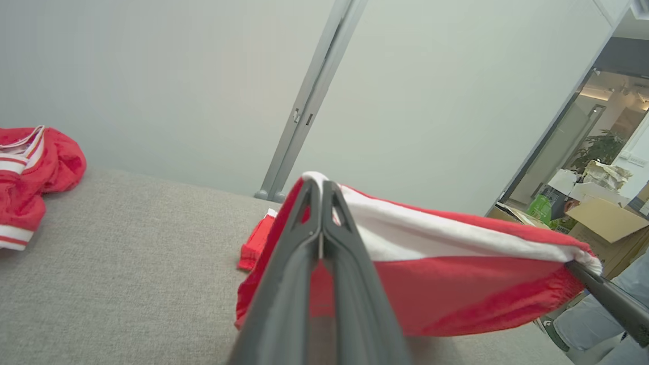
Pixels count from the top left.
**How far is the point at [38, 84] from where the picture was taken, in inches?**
19.6 in.

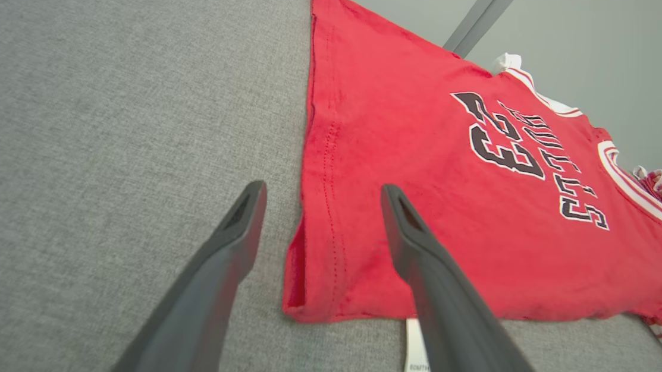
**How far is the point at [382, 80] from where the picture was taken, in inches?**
9.3 in.

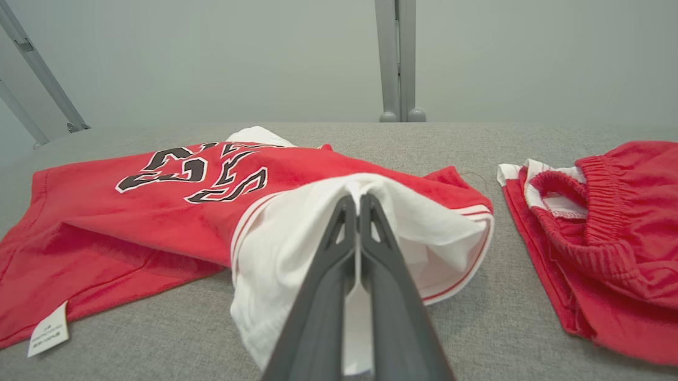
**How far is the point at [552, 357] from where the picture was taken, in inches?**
5.9 in.

